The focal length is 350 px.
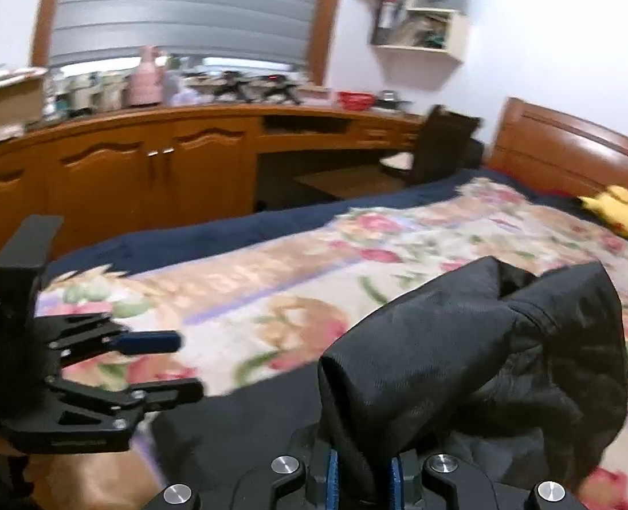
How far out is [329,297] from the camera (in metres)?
0.542

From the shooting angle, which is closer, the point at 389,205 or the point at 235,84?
the point at 389,205

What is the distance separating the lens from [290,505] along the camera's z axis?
0.220 ft

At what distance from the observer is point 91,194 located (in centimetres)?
91.2

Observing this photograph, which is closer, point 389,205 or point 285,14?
point 389,205

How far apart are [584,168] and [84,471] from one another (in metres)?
1.995

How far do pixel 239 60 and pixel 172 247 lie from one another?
1.334 meters

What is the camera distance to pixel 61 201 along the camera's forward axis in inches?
33.39

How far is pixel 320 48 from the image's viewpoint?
1.743 meters

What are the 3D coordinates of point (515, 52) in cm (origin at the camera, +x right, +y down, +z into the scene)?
(106.7, -120.1, 152.4)

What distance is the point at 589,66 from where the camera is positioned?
1.237 metres

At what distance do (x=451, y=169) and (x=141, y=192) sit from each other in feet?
4.140

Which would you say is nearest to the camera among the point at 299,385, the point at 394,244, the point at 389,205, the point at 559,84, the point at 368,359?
the point at 368,359

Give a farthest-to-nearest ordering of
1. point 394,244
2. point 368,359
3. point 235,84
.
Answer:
point 235,84 > point 394,244 > point 368,359

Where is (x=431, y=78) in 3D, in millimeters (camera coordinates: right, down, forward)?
(693, -1144, 1957)

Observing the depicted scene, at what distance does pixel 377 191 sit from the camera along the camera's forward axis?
4.687 ft

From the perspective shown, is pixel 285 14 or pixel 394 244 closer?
pixel 394 244

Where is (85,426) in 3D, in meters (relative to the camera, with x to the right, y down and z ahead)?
(-0.126, 0.084, 0.143)

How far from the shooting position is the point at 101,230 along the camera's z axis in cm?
98.0

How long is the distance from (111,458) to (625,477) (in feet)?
1.845

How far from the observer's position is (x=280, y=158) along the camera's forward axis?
59.64 inches

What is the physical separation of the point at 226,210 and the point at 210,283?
0.792m

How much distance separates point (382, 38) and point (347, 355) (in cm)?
229.3
